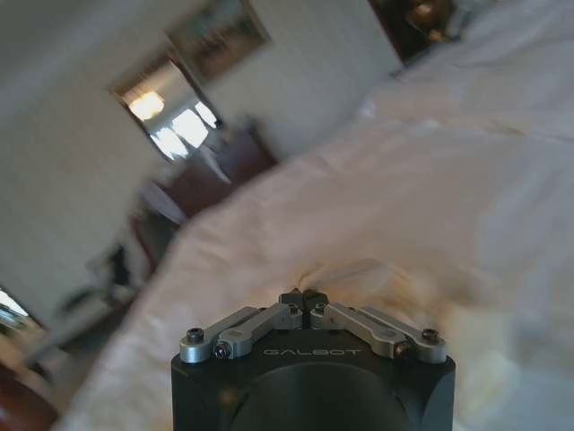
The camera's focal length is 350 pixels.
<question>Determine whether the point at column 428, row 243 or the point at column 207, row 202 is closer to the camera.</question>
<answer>The point at column 428, row 243.</answer>
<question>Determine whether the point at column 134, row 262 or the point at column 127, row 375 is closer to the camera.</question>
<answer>The point at column 127, row 375.</answer>
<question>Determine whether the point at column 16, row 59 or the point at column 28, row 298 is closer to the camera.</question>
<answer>The point at column 16, row 59.</answer>
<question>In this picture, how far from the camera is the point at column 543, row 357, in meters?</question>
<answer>About 0.29 m.</answer>
